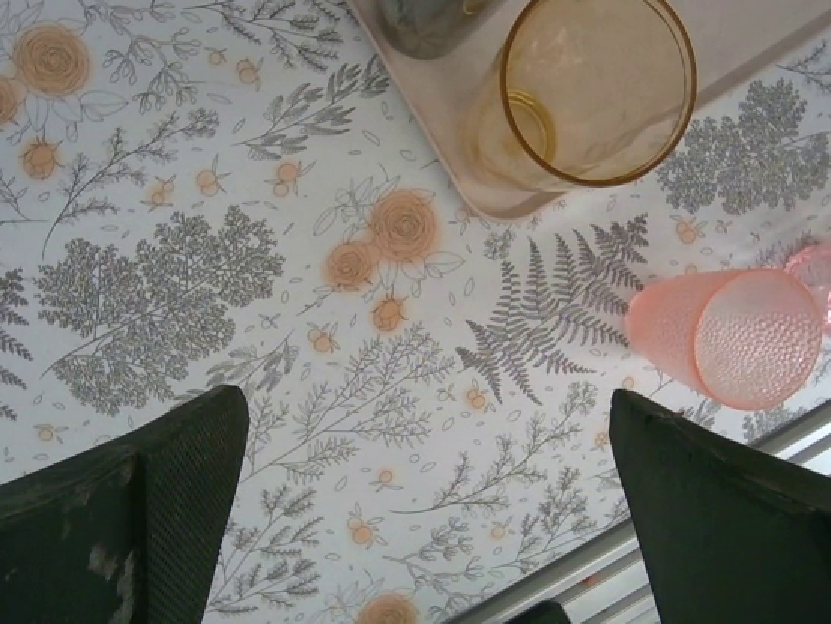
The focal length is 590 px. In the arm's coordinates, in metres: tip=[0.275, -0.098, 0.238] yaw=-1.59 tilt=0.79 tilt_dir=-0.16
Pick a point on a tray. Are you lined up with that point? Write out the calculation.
Tray: at (746, 12)
Going straight down, the gripper lands at: (378, 323)
Error right in the image ≈ 0.243 m
Error up in the image ≈ 0.205 m
Image right, in the arm's axes = (cos(yaw), sin(yaw)) = (cos(-1.59), sin(-1.59)) = (-0.019, -1.000)
Image up, in the arm's axes = (-sin(yaw), cos(yaw)) = (1.000, -0.019)
Move = error right * image right + error up * image up = 0.243 * (-0.019, -1.000) + 0.205 * (1.000, -0.019) = (0.200, -0.247) m
Goal = tip + move = (0.275, -0.098) + (0.200, -0.247) = (0.475, -0.345) m
Distance to move = sqrt(0.200^2 + (-0.247)^2) = 0.318 m
Lined up (within 0.02 m)? 0.318 >= 0.02, so no
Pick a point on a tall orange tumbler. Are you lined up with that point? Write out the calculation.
Tall orange tumbler: at (735, 333)
Going straight down, the gripper lands at: (378, 323)
Error right in the image ≈ 0.186 m
Error up in the image ≈ 0.001 m
Image right, in the arm's axes = (cos(yaw), sin(yaw)) = (cos(-1.59), sin(-1.59)) = (-0.019, -1.000)
Image up, in the arm's axes = (-sin(yaw), cos(yaw)) = (1.000, -0.019)
Move = error right * image right + error up * image up = 0.186 * (-0.019, -1.000) + 0.001 * (1.000, -0.019) = (-0.003, -0.186) m
Goal = tip + move = (0.275, -0.098) + (-0.003, -0.186) = (0.272, -0.284) m
Distance to move = sqrt((-0.003)^2 + (-0.186)^2) = 0.186 m
Lined up (within 0.02 m)? 0.186 >= 0.02, so no
